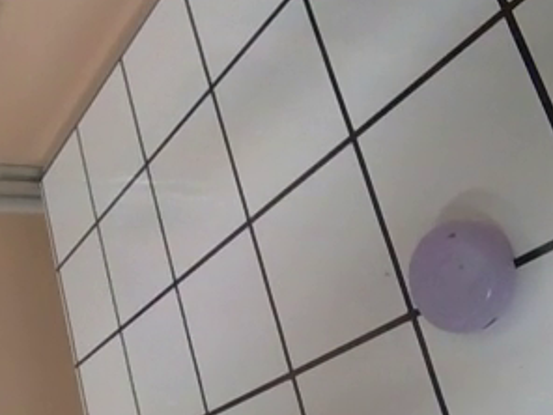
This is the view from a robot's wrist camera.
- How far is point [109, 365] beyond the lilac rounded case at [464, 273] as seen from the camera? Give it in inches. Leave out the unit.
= 11.9
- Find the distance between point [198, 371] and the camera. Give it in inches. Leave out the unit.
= 20.1
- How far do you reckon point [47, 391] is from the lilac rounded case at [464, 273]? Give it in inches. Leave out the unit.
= 20.3
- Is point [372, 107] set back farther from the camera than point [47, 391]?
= no
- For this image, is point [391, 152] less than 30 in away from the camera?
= yes
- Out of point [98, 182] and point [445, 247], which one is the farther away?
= point [98, 182]
